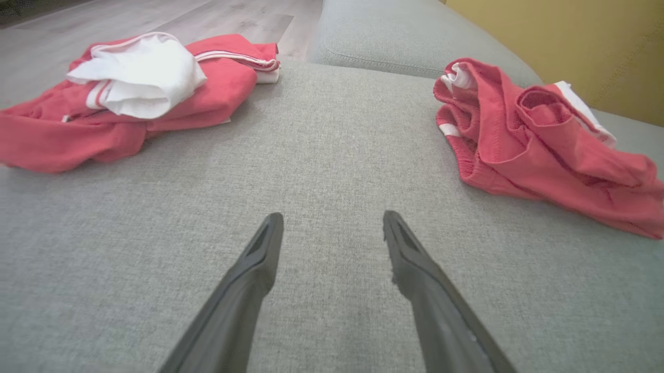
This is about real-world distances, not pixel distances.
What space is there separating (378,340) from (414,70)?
1.766 feet

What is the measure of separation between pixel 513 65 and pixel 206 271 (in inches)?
28.80

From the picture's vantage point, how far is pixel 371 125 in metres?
0.238

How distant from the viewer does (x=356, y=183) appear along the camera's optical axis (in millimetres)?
185

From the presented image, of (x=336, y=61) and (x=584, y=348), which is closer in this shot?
(x=584, y=348)

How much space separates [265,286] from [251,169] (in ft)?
0.389

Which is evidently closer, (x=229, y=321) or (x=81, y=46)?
(x=229, y=321)

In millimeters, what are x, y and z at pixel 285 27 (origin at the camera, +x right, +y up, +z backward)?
(-322, 1179, -1740)

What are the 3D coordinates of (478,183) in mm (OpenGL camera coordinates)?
(105, 10, -181)

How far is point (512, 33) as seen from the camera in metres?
0.752

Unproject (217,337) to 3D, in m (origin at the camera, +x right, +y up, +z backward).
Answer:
(-0.027, -0.034, -0.059)

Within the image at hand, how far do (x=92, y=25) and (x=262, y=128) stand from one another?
2020mm

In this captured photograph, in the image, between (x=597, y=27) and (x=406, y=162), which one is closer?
(x=406, y=162)

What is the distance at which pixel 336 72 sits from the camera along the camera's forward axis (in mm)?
334

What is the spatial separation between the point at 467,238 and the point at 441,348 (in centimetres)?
12.2

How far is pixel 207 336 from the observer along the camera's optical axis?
5.9 centimetres

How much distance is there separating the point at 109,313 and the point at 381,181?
0.175 metres

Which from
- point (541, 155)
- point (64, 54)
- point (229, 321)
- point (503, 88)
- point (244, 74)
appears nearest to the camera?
point (229, 321)

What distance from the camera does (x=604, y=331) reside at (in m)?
0.135

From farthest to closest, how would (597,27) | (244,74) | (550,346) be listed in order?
(597,27) > (244,74) > (550,346)

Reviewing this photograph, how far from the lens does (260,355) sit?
0.115 metres

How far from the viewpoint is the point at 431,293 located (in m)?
0.067

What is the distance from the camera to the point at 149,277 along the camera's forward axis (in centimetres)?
13.1
